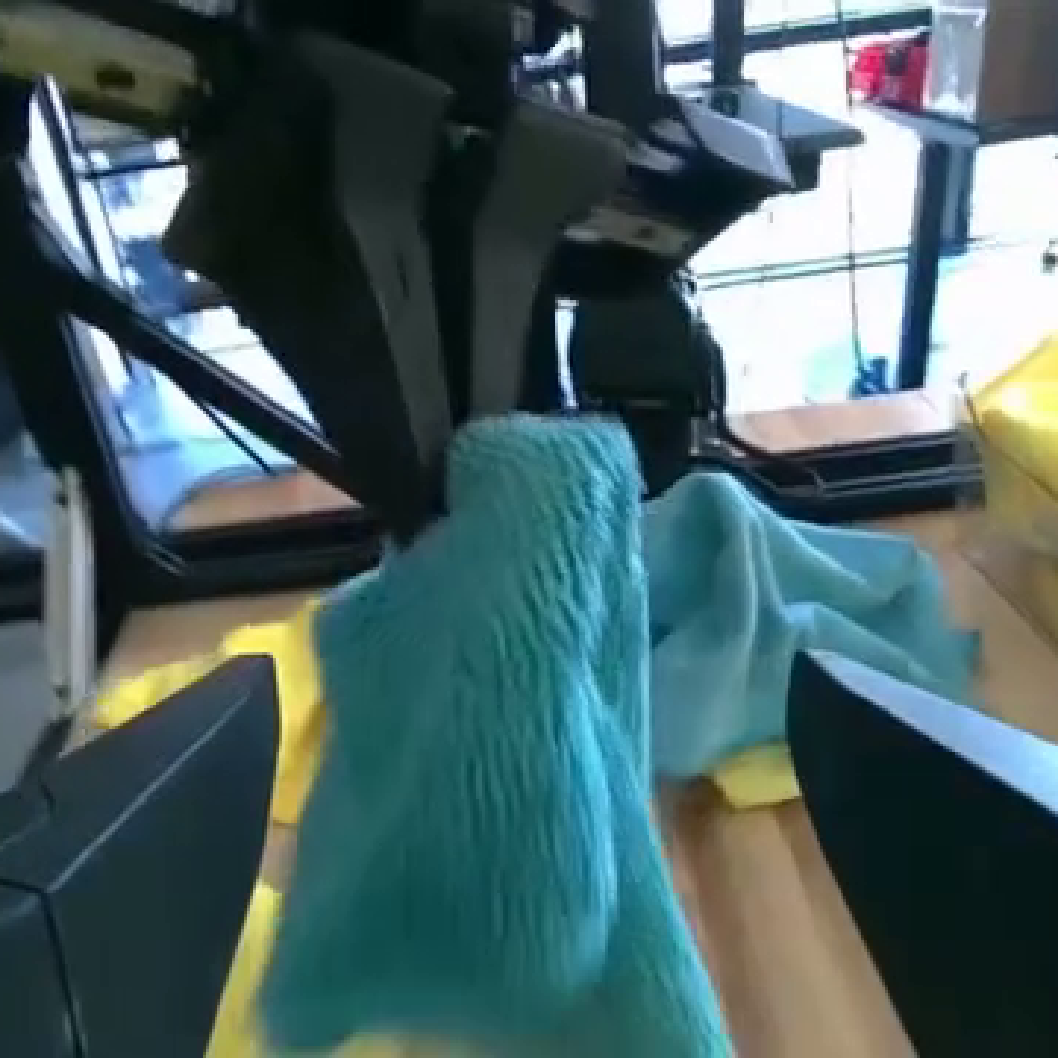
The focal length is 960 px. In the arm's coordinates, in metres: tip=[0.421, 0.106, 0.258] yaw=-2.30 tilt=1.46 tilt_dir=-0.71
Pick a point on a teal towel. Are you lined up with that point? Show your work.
Teal towel: at (509, 733)
Where the gripper would land if lowered straight down: (564, 825)
Error right in the picture: about -0.006 m
Error up in the picture: about 0.008 m
Picture right, in the arm's axes = (cos(yaw), sin(yaw)) = (cos(-2.30), sin(-2.30)) = (-0.666, -0.746)
Picture up, in the arm's axes = (-sin(yaw), cos(yaw)) = (0.746, -0.666)
Move = error right * picture right + error up * picture up = -0.006 * (-0.666, -0.746) + 0.008 * (0.746, -0.666) = (0.010, -0.001) m
New position = tip + move = (0.421, 0.106) + (0.010, -0.001) = (0.431, 0.105) m
Length of the move = sqrt(0.010^2 + (-0.001)^2) = 0.010 m
Lined up (within 0.02 m)? 0.010 < 0.02, so yes
